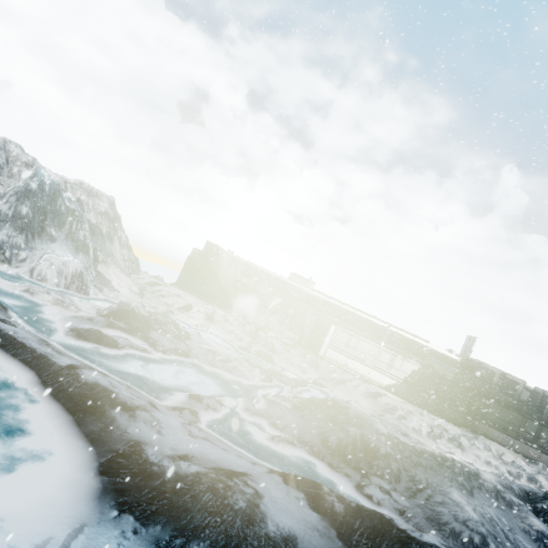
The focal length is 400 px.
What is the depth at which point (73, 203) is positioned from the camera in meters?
28.3

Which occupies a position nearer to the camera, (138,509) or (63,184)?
(138,509)

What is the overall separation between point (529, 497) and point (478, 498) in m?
5.86

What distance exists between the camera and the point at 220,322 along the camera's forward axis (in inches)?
1145

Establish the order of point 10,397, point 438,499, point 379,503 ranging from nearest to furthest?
1. point 10,397
2. point 379,503
3. point 438,499

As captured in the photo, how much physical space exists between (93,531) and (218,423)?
7.06 m

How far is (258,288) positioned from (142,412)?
929 inches

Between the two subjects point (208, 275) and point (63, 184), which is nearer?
point (63, 184)

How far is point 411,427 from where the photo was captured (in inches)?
950

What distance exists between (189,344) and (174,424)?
10.2 m

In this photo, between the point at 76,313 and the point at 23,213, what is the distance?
30.5 ft

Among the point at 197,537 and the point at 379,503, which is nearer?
the point at 197,537

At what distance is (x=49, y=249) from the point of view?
76.3 ft

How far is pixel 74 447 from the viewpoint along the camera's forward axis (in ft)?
28.0

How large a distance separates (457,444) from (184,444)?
2060 cm

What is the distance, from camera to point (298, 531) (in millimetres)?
8104

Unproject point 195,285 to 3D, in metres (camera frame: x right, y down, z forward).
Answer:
(-6.71, 1.07, 35.09)

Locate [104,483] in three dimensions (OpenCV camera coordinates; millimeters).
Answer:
(-3141, 3913, 7681)

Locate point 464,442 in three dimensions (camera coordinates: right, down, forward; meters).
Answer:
(12.04, 10.60, 24.99)

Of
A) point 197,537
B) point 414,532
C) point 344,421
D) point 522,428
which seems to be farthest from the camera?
point 522,428

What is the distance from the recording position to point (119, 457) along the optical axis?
848 centimetres

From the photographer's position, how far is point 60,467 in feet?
25.8

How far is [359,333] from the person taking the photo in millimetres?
31721
